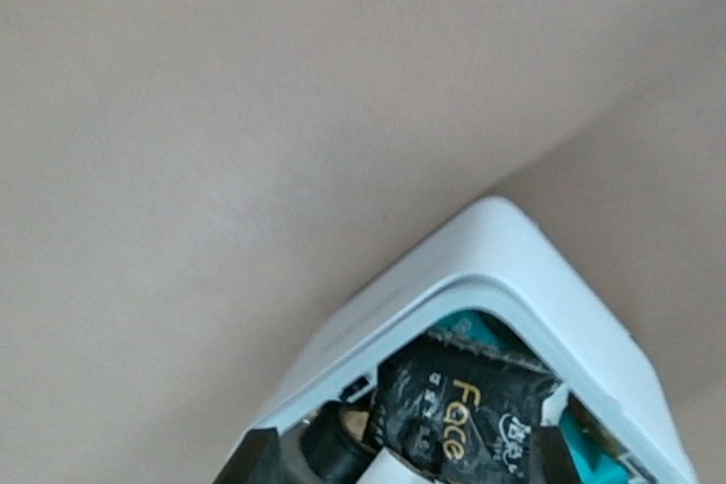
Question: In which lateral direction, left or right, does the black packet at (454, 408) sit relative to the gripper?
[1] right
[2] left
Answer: 1

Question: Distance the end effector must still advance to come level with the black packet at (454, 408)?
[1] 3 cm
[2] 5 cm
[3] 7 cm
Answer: 3

